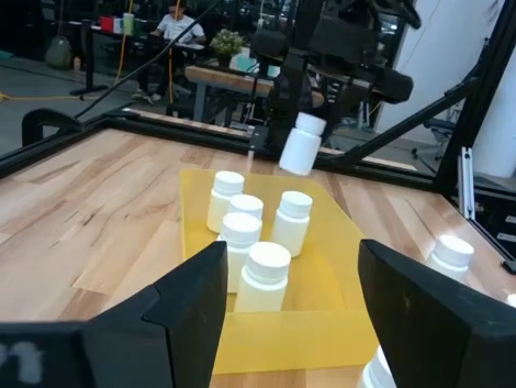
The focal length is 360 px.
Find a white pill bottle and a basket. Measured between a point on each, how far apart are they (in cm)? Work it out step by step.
White pill bottle: pixel (300, 146), depth ≈ 42.2 cm
Basket: pixel (338, 231), depth ≈ 41.0 cm
Difference in the image plane ≈ 10.8 cm
Depth difference = 42.2 - 41.0 = 1.2 cm
Total distance = √(difference in the image plane² + depth difference²) = √(10.8² + 1.2²) = 10.9 cm
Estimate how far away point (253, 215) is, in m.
0.345
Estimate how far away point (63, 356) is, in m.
0.035
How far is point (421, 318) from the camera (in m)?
0.071
